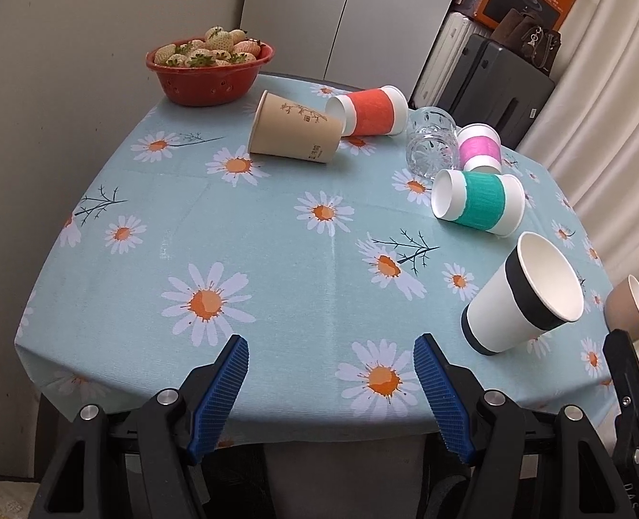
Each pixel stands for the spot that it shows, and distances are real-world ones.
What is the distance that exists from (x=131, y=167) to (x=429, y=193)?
34.1 centimetres

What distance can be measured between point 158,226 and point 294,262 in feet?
0.40

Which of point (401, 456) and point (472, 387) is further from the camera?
point (401, 456)

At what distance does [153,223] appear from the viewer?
223 mm

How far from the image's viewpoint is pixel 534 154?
100.3 cm

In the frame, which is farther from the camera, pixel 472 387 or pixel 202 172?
pixel 202 172

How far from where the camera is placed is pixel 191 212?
23.8 centimetres

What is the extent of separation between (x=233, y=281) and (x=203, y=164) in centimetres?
14.4

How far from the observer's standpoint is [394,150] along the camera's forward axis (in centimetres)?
37.0

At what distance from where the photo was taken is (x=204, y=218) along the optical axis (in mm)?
237

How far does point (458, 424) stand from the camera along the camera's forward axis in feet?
0.22

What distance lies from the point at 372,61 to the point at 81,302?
1639 millimetres

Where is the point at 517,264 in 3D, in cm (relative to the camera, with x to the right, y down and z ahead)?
(13.0, 0.3, 16.3)

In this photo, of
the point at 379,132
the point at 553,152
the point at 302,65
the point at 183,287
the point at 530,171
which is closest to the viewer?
the point at 183,287

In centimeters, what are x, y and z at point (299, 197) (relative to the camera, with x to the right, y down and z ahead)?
(-1.9, -5.9, 27.5)

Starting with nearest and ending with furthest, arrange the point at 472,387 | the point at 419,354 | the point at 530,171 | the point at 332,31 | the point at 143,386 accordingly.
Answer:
the point at 472,387
the point at 419,354
the point at 143,386
the point at 530,171
the point at 332,31

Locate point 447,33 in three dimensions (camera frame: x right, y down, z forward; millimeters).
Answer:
(629, -1153, 1050)

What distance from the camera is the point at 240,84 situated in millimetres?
334

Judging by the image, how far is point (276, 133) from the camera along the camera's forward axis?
263 mm

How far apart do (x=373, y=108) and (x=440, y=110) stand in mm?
101

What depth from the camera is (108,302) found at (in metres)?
0.17

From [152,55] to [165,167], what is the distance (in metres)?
0.20

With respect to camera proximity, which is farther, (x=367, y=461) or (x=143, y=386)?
(x=367, y=461)
